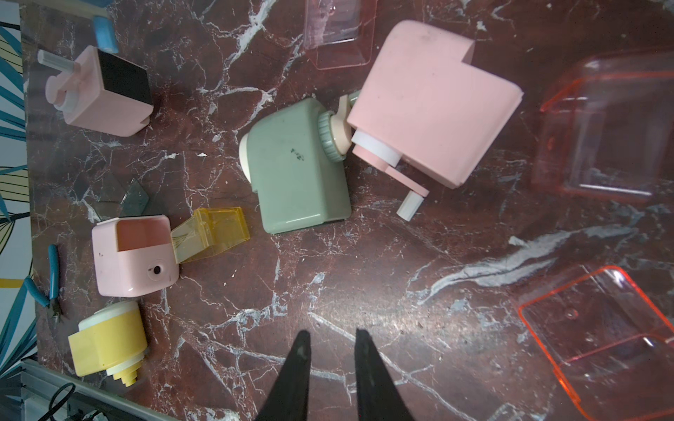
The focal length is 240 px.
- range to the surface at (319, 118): 6 inches.
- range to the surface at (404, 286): 7 inches.
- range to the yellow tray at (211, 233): 8 inches.
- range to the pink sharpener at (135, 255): 10 inches.
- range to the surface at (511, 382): 6 inches.
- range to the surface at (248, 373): 10 inches.
